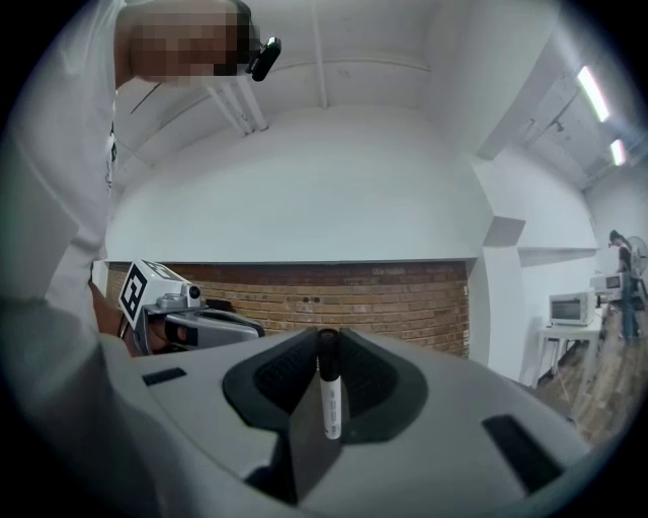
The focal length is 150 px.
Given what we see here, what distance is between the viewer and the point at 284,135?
1174 millimetres

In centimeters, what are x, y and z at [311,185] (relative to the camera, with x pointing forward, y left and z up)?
(98.7, 10.4, 48.0)

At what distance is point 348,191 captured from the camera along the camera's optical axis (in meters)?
0.94

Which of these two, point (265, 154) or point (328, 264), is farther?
point (265, 154)

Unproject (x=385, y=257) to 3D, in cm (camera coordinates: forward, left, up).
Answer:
(82.4, -32.9, -0.9)

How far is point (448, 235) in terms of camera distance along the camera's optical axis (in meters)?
0.81

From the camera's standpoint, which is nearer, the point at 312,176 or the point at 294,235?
the point at 294,235

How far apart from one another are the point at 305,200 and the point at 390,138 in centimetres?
92.3

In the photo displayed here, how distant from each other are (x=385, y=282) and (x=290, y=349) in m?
0.94

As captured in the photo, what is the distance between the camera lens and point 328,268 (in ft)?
3.22

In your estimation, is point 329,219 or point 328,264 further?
point 328,264

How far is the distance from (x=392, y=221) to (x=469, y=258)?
0.58 meters

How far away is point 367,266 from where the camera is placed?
95.8cm

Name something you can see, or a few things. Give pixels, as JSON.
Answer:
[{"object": "white marker", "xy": [329, 401]}]

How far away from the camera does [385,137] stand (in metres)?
1.05

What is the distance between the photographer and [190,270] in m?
1.10

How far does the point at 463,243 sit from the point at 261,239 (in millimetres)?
1301

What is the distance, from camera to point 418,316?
84.8cm
